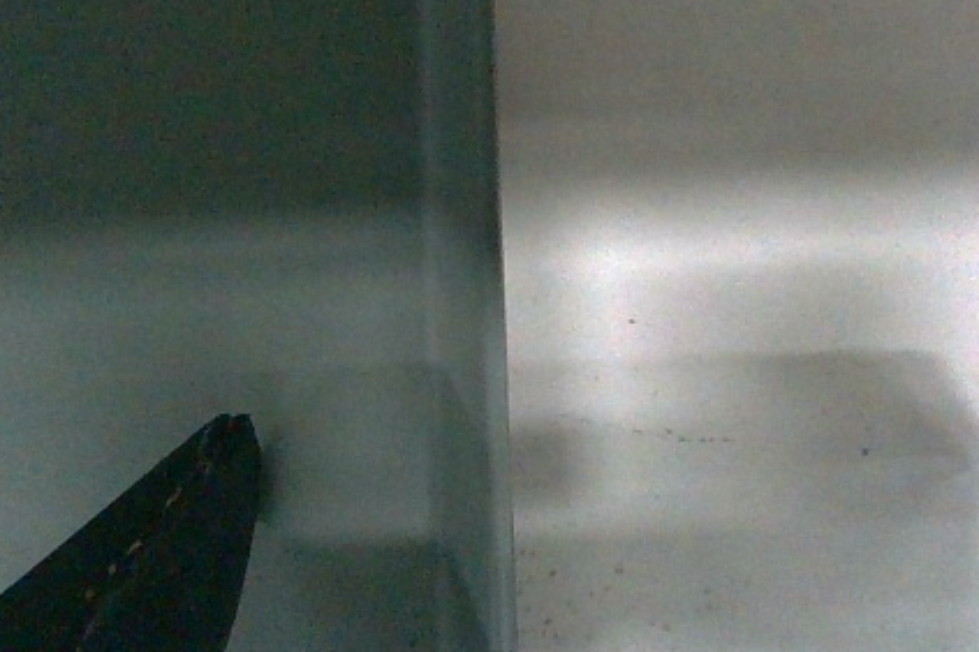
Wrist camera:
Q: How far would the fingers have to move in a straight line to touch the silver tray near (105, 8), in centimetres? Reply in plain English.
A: From the fingertips, the distance to the silver tray near (105, 8) comes to 8.2 centimetres.
